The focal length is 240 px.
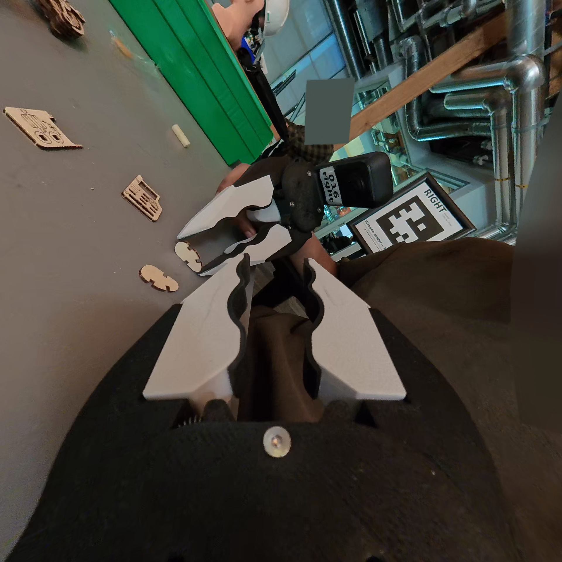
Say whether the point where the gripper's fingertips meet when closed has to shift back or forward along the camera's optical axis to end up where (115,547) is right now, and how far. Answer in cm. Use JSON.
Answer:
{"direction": "back", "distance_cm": 11.5}

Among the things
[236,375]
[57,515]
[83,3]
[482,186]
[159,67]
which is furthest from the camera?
[482,186]

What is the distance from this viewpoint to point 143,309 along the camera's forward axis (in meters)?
0.144

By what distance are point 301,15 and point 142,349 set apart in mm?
7466

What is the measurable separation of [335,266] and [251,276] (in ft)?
0.627

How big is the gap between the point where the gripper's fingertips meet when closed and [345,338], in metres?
0.083

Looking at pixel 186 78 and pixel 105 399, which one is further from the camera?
pixel 186 78

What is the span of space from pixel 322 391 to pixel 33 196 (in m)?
0.164

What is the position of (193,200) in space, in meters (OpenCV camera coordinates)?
(-0.099, -0.092, 0.267)

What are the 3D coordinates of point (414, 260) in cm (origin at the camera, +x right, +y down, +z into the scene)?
(18.7, -2.9, 33.2)

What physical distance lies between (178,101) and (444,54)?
120.47 inches

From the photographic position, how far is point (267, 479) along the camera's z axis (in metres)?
0.045

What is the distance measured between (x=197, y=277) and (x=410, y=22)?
4634 millimetres

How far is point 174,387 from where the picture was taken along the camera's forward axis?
6.5 cm

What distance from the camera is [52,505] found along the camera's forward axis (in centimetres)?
4.5

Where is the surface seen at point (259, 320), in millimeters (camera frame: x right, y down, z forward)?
(-25, 46, 276)

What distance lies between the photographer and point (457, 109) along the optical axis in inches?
96.42

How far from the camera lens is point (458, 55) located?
7.145 ft

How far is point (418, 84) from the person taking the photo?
7.514ft

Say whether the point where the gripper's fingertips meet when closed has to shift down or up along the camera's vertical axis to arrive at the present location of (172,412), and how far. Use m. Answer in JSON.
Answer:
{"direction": "down", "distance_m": 0.047}

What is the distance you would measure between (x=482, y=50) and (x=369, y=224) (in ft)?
9.036

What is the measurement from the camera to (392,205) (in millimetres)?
821

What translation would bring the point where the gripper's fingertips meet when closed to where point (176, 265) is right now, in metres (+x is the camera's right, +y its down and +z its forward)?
(-0.084, 0.002, 0.038)

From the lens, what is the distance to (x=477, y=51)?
215.1 centimetres

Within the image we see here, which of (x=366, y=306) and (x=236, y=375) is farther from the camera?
(x=366, y=306)

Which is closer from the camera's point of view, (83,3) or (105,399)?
(105,399)

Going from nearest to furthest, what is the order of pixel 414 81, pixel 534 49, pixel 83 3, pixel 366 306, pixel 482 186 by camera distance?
pixel 366 306 → pixel 83 3 → pixel 534 49 → pixel 414 81 → pixel 482 186
